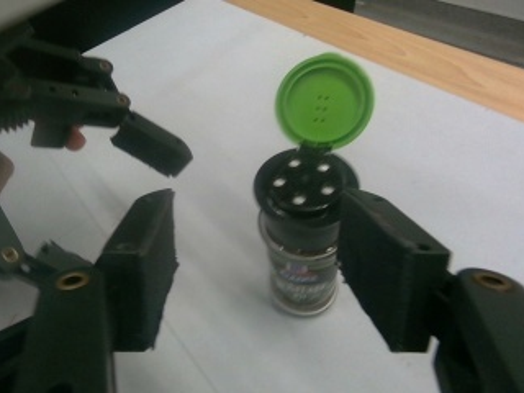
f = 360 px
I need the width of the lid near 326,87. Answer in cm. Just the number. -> 4.0
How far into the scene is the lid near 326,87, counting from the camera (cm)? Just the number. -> 15.3
